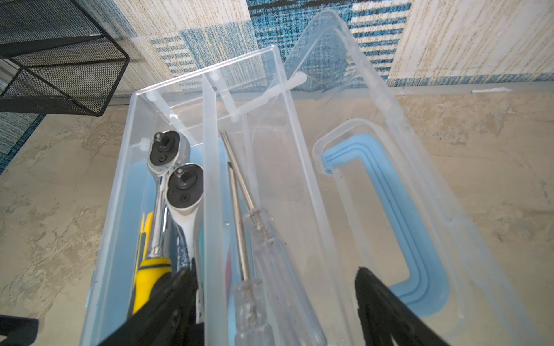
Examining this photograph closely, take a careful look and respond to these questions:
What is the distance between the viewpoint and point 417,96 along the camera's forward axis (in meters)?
0.292

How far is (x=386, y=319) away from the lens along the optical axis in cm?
7.1

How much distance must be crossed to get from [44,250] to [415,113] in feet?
2.034

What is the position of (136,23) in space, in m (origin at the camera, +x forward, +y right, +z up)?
(0.327, -0.231, 0.232)

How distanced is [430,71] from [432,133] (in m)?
0.109

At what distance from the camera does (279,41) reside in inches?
12.18

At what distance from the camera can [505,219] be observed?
207mm

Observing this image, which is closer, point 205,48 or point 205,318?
point 205,318

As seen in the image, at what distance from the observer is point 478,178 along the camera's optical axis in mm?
229

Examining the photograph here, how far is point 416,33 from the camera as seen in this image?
0.265 meters

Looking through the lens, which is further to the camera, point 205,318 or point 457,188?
point 457,188

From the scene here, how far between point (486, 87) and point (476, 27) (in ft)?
0.290

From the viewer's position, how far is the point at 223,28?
0.307 meters

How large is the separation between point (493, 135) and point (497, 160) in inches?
1.34

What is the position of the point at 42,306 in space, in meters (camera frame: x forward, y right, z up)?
(0.281, -0.334, -0.184)

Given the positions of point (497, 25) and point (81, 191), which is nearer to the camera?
point (497, 25)

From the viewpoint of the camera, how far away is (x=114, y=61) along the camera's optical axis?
1.175ft
